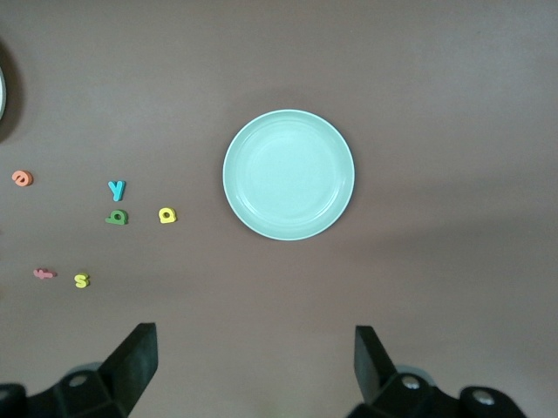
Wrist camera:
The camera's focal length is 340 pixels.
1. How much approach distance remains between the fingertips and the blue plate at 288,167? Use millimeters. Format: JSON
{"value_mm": 374}
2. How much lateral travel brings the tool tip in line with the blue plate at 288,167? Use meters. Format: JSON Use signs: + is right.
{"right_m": 0.025}
